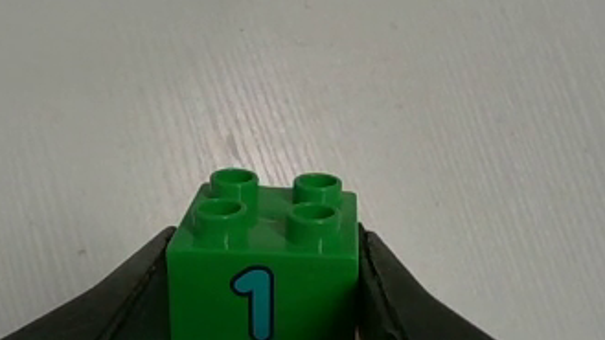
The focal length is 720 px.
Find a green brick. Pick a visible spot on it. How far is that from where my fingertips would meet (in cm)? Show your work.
Where the fingertips would meet: at (269, 247), depth ≈ 14.9 cm
Green brick: at (260, 258), depth ≈ 11.9 cm
Ahead = object depth − fingertip depth = 11.9 − 14.9 = -3.0 cm
Right of the fingertips ≈ 0.0 cm
Down from the fingertips ≈ -0.2 cm
Total distance = √(ahead² + right² + down²) = √((-3.0)² + 0.0² + (-0.2)²) = 3.0 cm
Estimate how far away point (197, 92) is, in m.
0.325
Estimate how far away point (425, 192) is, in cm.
33.8
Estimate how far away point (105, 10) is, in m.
0.324
